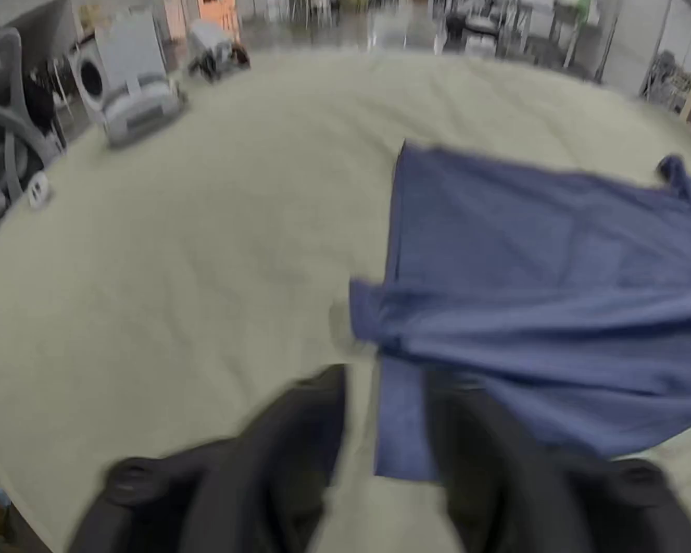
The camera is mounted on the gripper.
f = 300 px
How far away does the point at (x=374, y=428) sit from the point where this was shot?
Answer: 0.135 metres.
Which is closer to where the photo was taken from, the point at (x=265, y=263) or the point at (x=512, y=145)?
Answer: The point at (x=265, y=263).
Along the viewing direction, how far away is the point at (x=337, y=251)?
Answer: 0.201 metres.
Along the viewing direction, how far away is the point at (x=167, y=195)?
Answer: 0.259 metres.
Not the pixel distance, the real one: how far is the point at (x=265, y=263) from the point at (x=168, y=363)?
Answer: 0.093 metres.
Is the point at (x=391, y=127) at less than 0.6 metres from the camera?
Answer: Yes.
For the log: distance between the point at (x=167, y=195) and the point at (x=374, y=428)?
Answer: 0.275 metres.
how far apart the point at (x=391, y=127) and the point at (x=337, y=251)
Answer: 0.191 metres.
